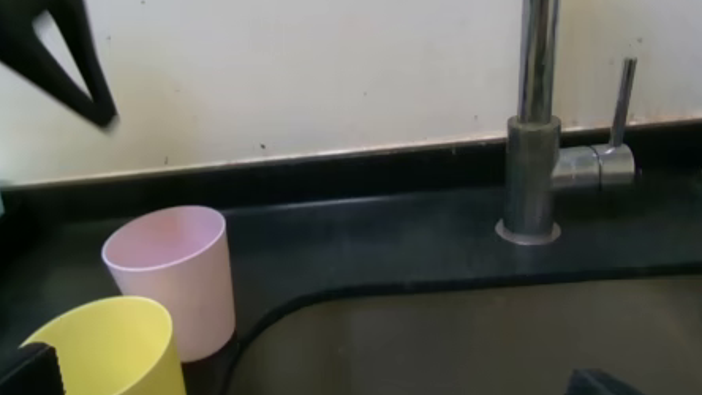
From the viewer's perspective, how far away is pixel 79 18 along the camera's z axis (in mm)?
243

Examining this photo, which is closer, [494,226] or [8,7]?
[8,7]

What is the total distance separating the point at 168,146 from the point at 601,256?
402 millimetres

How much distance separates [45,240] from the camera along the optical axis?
47.4 centimetres

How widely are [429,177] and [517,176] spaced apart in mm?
112

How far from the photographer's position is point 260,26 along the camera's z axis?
0.468 meters

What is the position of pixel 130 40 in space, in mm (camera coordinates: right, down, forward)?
(-208, -148, 473)

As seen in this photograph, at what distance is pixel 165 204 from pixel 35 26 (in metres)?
0.312

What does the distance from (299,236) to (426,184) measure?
0.138 metres

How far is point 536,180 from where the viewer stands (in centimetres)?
38.7

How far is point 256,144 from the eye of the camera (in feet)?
1.695

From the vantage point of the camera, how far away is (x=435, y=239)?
0.406m

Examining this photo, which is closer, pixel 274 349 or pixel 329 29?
pixel 274 349

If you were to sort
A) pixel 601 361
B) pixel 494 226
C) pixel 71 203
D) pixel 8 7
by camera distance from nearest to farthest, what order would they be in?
1. pixel 8 7
2. pixel 601 361
3. pixel 494 226
4. pixel 71 203

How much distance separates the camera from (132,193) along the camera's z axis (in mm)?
510

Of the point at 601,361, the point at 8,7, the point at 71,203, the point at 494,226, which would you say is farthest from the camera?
the point at 71,203

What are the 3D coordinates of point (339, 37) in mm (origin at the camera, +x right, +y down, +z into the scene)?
(-11, -146, 472)

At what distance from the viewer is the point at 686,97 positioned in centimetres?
49.0

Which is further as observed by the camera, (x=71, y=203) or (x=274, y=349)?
(x=71, y=203)

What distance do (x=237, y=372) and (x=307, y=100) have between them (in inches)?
10.86

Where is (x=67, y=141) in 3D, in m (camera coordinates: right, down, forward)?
(-0.296, -0.059, 0.518)

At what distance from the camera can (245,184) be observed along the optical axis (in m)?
0.504

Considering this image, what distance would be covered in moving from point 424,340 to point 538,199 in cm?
13.8
